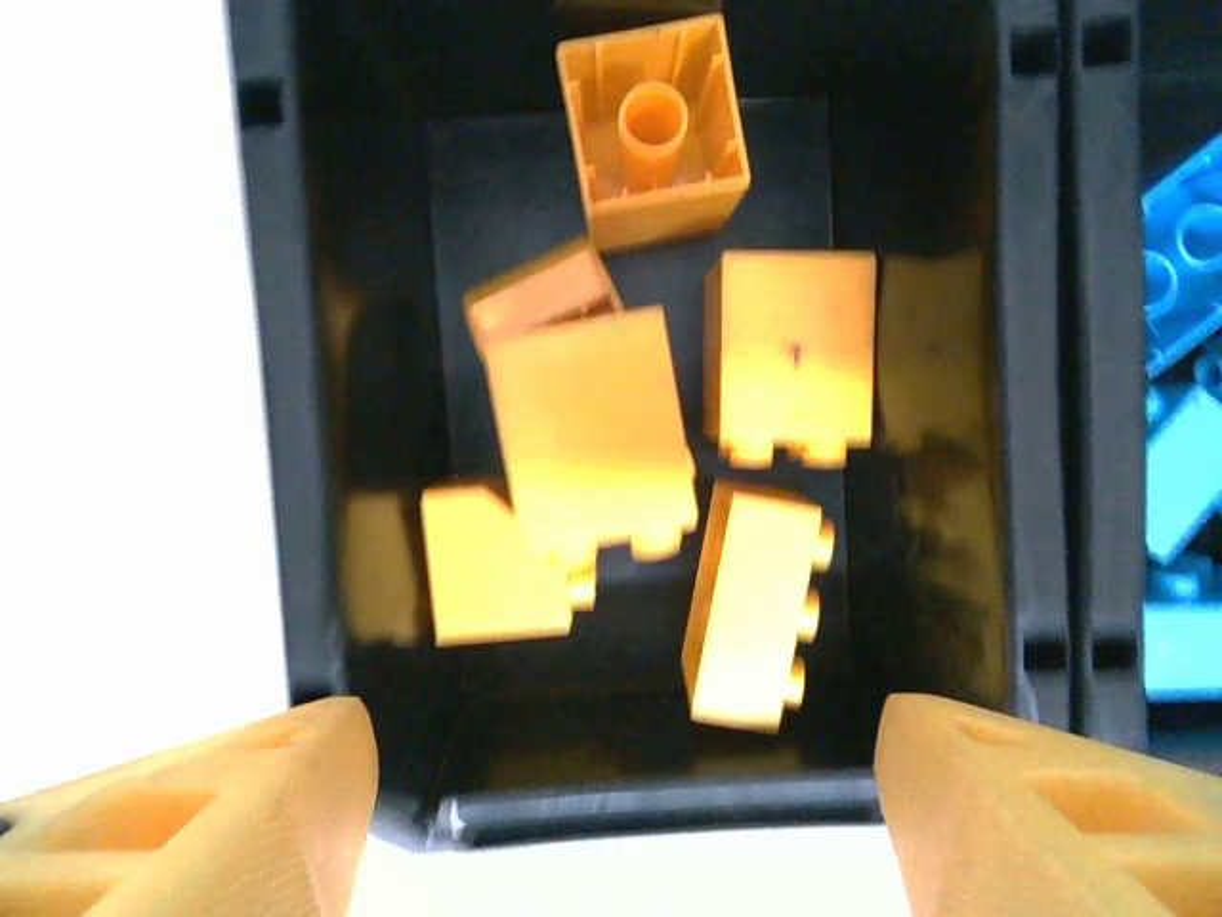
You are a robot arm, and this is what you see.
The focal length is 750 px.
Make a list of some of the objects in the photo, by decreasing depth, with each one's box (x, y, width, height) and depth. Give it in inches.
1. blue toy brick: [1146, 552, 72, 52]; 6.4 in
2. black plastic bin: [231, 0, 838, 842]; 6.4 in
3. orange toy brick: [464, 239, 158, 116]; 6.4 in
4. blue toy brick: [1142, 136, 80, 242]; 6.4 in
5. orange toy brick: [682, 481, 152, 251]; 6.3 in
6. blue toy brick: [1146, 384, 47, 55]; 6.2 in
7. orange toy brick: [422, 483, 174, 163]; 6.2 in
8. blue toy brick: [1144, 594, 78, 107]; 6.2 in
9. orange toy brick: [705, 250, 171, 218]; 6.1 in
10. blue toy brick: [1146, 386, 76, 179]; 6.1 in
11. orange toy brick: [558, 13, 192, 237]; 5.6 in
12. orange toy brick: [487, 306, 210, 263]; 5.3 in

